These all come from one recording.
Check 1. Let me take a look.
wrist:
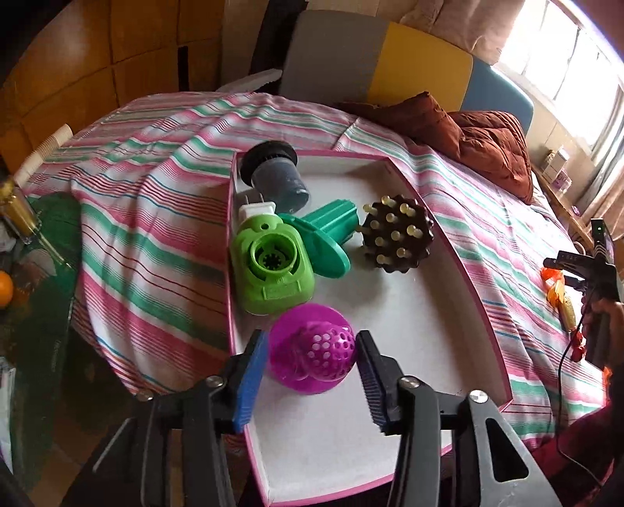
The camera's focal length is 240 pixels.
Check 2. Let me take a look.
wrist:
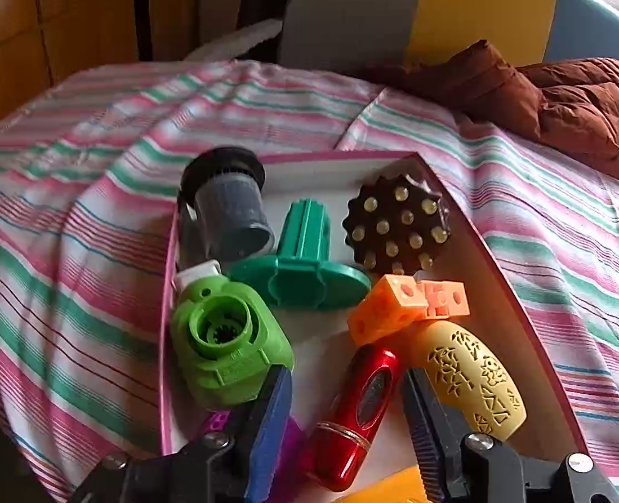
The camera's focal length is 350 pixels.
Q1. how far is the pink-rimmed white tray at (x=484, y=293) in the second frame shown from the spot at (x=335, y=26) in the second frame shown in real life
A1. About 94.5 centimeters.

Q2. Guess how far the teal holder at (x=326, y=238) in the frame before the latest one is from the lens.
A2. About 15.6 centimeters.

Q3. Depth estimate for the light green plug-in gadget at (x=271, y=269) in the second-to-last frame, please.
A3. About 14.6 centimeters.

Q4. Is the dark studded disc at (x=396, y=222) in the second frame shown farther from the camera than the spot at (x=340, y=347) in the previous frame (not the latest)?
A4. Yes.

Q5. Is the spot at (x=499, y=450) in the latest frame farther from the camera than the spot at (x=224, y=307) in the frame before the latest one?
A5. No.

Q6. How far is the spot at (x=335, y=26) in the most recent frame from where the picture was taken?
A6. About 84.9 centimeters.

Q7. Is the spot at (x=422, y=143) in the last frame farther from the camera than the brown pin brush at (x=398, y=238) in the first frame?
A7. Yes.

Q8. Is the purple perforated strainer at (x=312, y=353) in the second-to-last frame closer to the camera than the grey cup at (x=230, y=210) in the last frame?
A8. Yes.

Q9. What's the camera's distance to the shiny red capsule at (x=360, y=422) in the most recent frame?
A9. About 12.8 centimeters.

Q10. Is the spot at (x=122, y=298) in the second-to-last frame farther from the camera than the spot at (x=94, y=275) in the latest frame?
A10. No.

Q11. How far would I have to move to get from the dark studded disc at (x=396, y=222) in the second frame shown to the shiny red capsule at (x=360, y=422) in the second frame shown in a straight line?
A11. About 11.2 centimeters.

